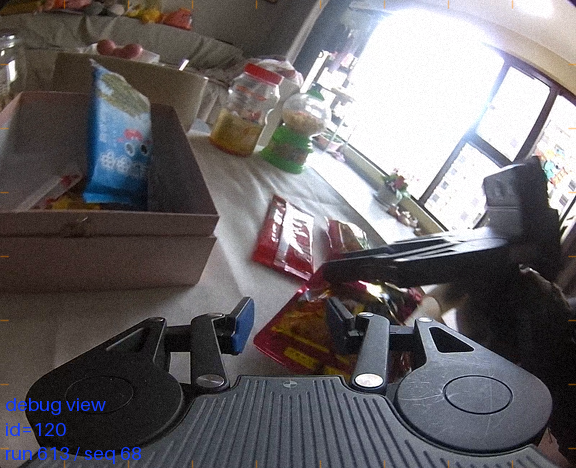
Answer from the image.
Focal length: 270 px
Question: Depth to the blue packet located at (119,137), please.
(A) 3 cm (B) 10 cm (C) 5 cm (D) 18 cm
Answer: D

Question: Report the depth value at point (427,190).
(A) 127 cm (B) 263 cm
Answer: B

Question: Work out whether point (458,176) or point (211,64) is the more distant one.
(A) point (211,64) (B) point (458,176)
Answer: B

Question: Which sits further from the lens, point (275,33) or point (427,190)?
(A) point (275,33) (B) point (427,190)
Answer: B

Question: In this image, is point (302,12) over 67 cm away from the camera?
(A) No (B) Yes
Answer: B

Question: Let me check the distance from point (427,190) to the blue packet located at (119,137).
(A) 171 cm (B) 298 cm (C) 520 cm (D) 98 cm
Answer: B

